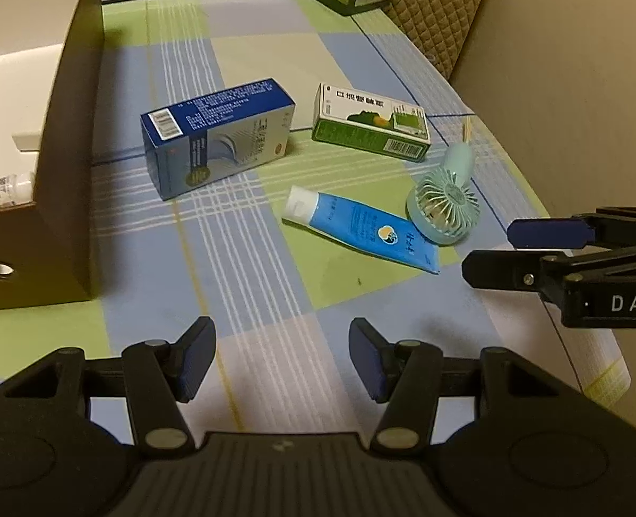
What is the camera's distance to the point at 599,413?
59mm

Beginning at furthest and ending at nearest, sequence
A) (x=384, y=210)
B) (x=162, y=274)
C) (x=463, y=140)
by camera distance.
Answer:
1. (x=463, y=140)
2. (x=384, y=210)
3. (x=162, y=274)

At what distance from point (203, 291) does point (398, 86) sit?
353 mm

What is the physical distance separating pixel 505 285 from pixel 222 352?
18.3 centimetres

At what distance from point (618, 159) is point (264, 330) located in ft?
2.785

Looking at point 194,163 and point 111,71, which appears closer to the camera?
point 194,163

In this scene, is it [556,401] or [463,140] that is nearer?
[556,401]

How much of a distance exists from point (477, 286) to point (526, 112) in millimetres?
886

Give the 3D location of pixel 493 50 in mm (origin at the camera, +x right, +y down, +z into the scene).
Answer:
(474, -529, 864)

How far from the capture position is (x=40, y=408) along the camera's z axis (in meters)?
0.058

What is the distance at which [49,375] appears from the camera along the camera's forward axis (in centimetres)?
7.5

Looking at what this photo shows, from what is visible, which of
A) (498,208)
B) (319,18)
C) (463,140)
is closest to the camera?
(498,208)

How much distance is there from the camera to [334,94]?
371 mm

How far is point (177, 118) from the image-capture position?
0.266m

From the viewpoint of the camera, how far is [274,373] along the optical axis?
26.2cm

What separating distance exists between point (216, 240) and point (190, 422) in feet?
0.452

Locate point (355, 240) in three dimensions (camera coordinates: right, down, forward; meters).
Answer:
(0.030, -0.014, 0.316)

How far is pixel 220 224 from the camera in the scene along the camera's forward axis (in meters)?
0.307

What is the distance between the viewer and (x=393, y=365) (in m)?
0.109

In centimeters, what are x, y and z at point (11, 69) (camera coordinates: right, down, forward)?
(-35.6, -21.6, 32.1)

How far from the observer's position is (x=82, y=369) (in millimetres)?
81

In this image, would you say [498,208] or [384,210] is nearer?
[384,210]

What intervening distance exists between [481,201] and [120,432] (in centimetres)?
38.9
